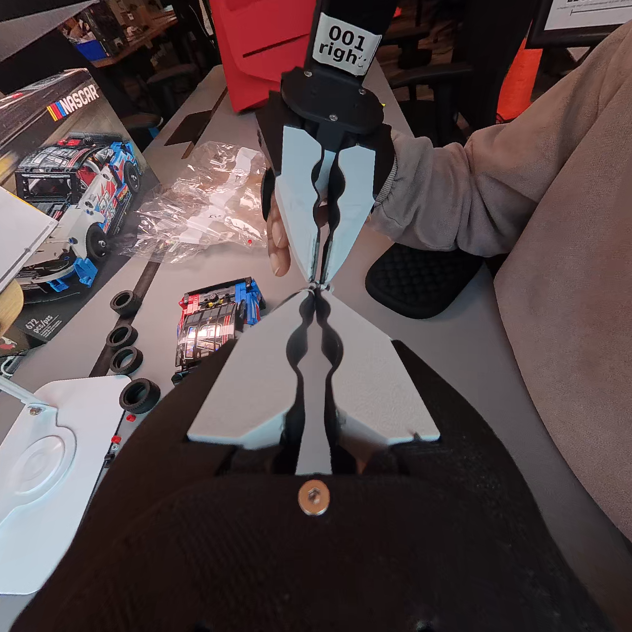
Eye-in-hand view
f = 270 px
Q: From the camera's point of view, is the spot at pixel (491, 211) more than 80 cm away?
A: no
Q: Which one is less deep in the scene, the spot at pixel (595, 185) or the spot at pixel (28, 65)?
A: The spot at pixel (595, 185) sits closer.
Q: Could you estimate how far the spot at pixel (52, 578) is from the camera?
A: 4.4 cm, roughly.
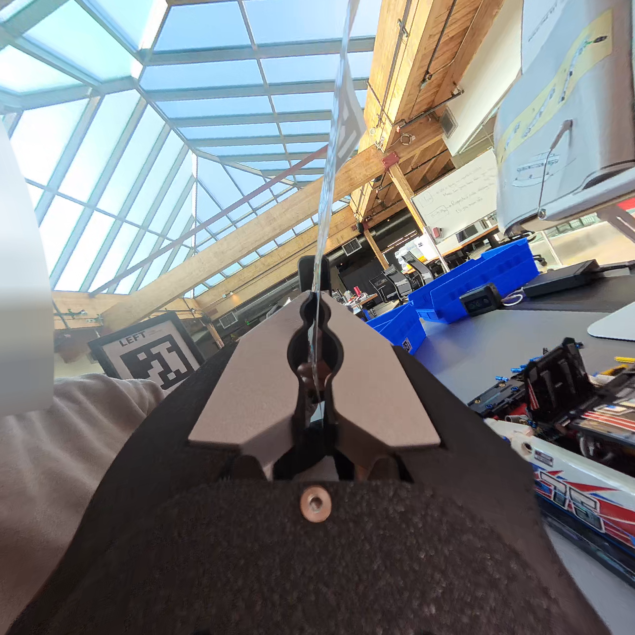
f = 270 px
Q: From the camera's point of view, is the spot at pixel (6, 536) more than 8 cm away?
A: yes
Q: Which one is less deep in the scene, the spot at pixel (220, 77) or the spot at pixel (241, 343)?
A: The spot at pixel (241, 343) sits closer.
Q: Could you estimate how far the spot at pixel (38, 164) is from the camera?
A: 382.6 cm, roughly.
